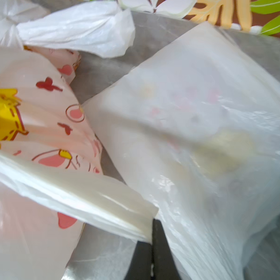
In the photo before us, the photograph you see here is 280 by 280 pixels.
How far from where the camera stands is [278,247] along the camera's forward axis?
0.193 metres

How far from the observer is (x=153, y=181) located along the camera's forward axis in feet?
0.799

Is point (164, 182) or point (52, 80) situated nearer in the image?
point (52, 80)

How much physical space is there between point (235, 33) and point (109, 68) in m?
0.301

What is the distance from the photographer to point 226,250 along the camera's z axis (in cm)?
19.6

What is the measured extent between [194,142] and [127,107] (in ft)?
0.452

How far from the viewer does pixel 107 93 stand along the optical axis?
32.5cm

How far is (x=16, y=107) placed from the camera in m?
0.171

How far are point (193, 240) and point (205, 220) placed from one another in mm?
29

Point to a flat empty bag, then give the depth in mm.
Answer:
(219,120), 264 mm

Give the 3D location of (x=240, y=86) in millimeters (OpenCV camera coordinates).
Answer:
(180, -89, 267)

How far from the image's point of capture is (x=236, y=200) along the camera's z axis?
0.214m

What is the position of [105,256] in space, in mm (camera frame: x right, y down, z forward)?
(-46, 150, 221)

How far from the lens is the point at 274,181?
0.687ft

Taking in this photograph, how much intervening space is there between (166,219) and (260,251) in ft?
0.416

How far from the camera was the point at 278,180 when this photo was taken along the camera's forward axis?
20.9 cm

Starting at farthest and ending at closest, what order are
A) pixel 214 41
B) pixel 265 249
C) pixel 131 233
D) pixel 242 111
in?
pixel 214 41 > pixel 242 111 > pixel 265 249 > pixel 131 233

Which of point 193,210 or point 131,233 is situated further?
point 193,210
